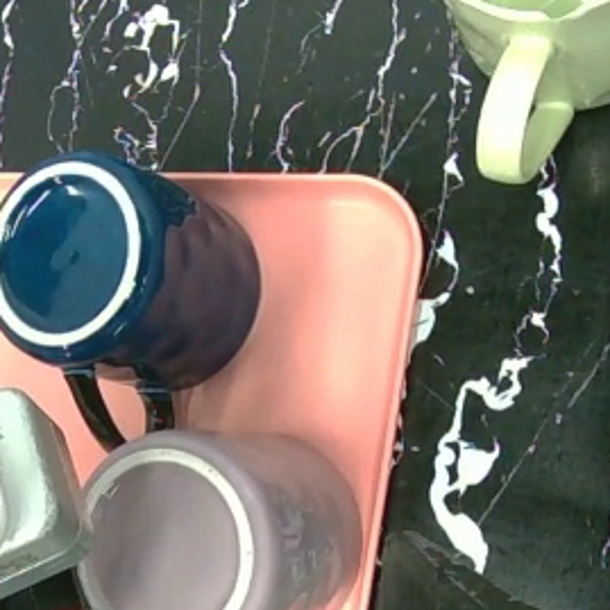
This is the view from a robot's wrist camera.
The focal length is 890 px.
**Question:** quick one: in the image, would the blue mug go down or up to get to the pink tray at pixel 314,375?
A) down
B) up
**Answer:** A

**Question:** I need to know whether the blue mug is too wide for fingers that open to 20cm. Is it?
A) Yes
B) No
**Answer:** B

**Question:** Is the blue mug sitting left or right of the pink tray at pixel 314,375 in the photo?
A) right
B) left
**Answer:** B

